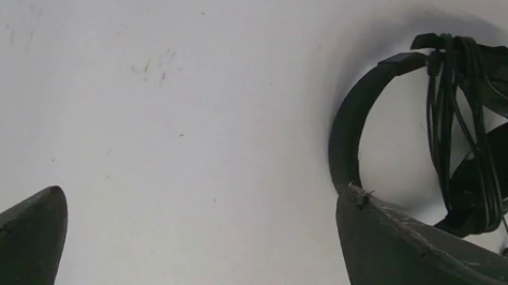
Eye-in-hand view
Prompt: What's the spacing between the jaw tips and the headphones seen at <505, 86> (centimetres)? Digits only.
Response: 30.9

